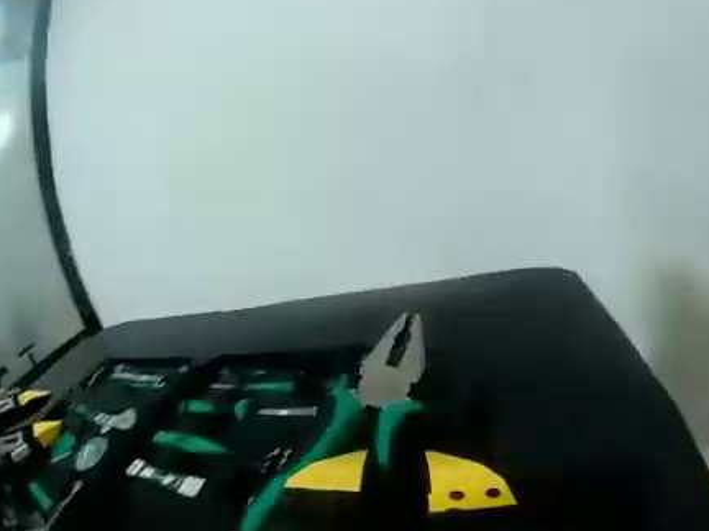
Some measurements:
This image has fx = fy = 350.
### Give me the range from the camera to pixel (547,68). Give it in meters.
0.371 m

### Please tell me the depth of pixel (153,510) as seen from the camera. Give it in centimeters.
17.7 cm

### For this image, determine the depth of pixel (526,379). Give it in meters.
0.252 m

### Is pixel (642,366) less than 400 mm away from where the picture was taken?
Yes

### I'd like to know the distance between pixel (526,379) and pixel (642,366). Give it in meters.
0.114 m

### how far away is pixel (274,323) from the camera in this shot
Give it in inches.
19.7 in

